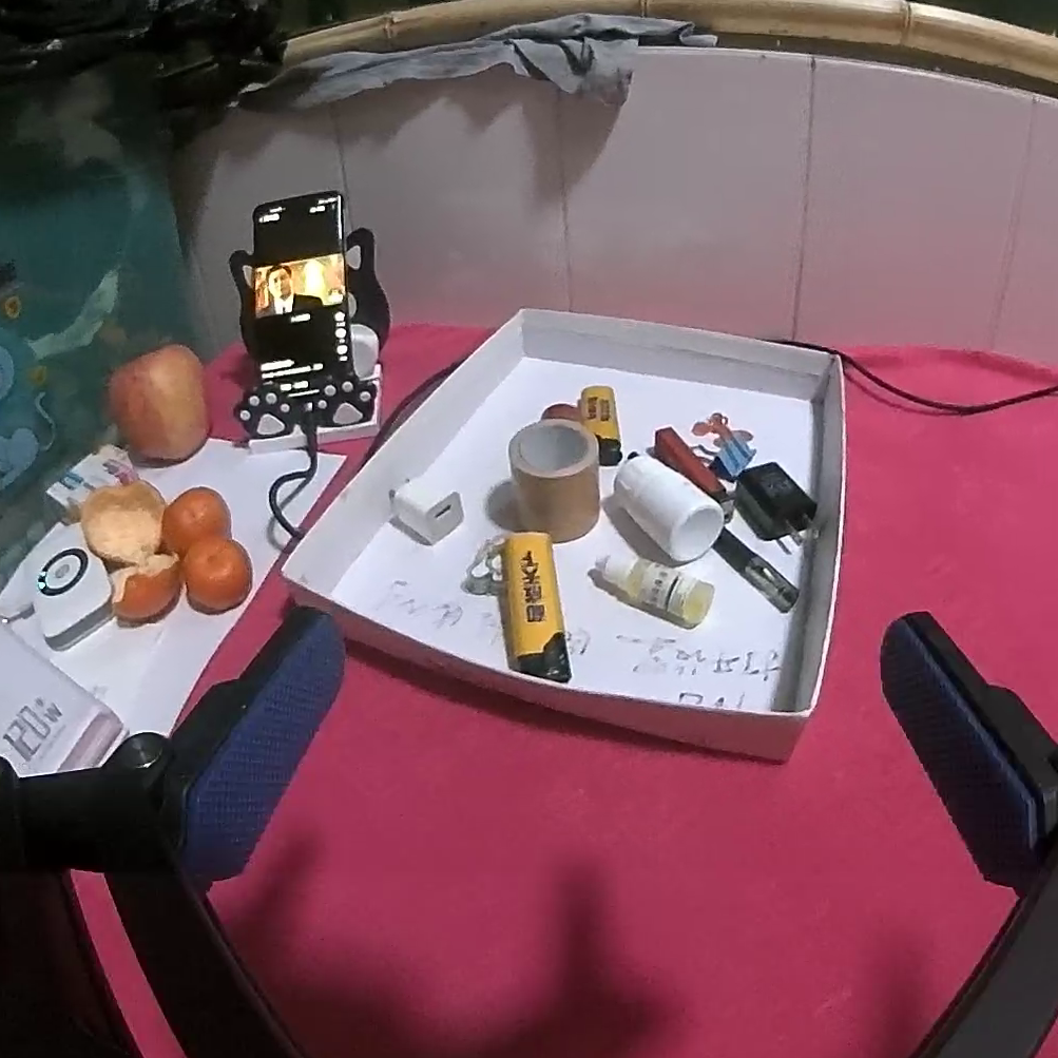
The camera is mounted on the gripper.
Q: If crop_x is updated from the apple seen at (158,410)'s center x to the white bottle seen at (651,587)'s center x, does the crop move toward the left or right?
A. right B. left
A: A. right
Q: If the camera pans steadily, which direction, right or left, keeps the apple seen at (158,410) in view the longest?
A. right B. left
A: B. left
